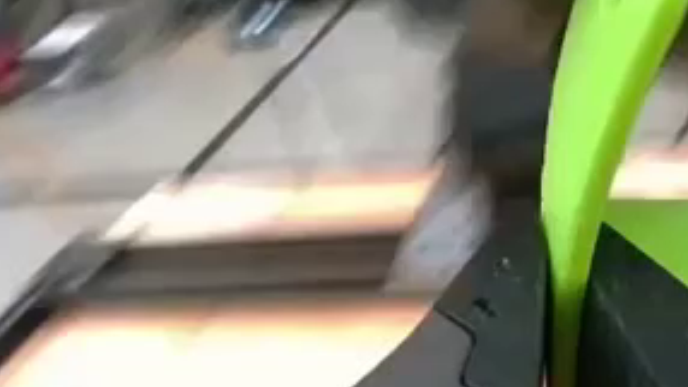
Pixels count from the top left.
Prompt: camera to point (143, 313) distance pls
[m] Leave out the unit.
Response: 0.61

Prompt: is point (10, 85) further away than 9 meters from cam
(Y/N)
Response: N.

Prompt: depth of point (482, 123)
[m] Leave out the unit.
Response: 0.45

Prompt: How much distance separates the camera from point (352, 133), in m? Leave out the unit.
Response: 2.95

